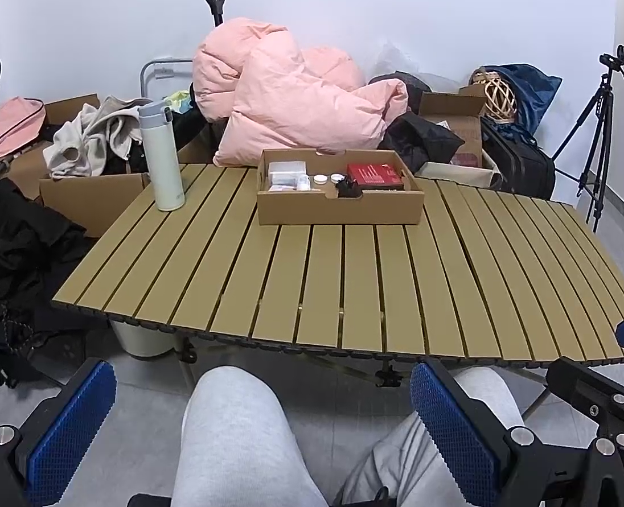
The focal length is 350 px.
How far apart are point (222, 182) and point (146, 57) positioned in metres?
0.82

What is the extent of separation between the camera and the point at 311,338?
0.45 metres

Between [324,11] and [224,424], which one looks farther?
[324,11]

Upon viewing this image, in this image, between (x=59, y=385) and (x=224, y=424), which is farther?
(x=59, y=385)

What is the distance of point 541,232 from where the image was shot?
2.247 feet

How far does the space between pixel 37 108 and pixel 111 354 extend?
3.458ft

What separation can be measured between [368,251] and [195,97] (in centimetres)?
73.1

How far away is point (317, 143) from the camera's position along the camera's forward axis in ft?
2.59

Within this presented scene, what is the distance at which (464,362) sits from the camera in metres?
0.43

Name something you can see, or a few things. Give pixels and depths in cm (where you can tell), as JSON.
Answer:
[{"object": "slatted folding camp table", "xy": [378, 273], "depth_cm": 55.7}, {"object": "pink duvet", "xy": [293, 97], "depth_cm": 75.6}, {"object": "tripod", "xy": [598, 137]}]

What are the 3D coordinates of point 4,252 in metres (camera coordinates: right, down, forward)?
(-0.743, -0.007, 0.611)

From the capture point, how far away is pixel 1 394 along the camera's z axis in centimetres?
72.0

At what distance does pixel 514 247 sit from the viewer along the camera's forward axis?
631mm

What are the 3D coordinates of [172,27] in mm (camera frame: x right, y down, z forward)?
(-495, -871, 1051)

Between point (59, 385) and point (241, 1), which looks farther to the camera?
point (241, 1)

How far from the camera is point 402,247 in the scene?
2.012 ft

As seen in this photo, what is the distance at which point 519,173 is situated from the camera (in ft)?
2.64

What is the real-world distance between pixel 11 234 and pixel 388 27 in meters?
1.35
